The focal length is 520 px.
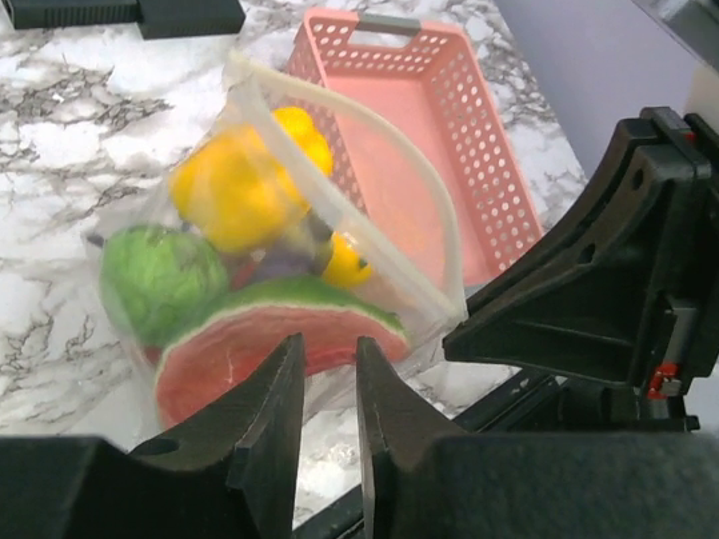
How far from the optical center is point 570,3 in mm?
746

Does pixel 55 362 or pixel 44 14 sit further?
pixel 44 14

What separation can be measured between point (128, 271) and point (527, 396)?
453 millimetres

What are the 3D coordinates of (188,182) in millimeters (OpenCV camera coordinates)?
(-95, -49, 291)

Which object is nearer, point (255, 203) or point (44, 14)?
point (255, 203)

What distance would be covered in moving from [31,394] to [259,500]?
0.355m

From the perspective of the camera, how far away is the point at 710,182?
172mm

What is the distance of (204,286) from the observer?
0.888 ft

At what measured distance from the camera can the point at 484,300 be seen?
0.792 ft

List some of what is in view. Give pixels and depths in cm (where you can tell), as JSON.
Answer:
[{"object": "watermelon slice", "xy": [272, 343]}, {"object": "food", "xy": [258, 264], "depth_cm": 26.4}]

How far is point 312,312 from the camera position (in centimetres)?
23.5

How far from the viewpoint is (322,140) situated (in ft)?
1.013

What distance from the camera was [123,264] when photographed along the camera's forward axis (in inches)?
11.07

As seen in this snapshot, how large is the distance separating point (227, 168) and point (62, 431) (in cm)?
22.7

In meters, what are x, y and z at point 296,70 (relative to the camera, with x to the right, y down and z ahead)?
(-0.062, -0.197, 0.519)

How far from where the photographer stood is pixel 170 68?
48.7cm

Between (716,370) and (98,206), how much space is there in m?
0.537

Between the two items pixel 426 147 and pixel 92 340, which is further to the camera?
pixel 426 147
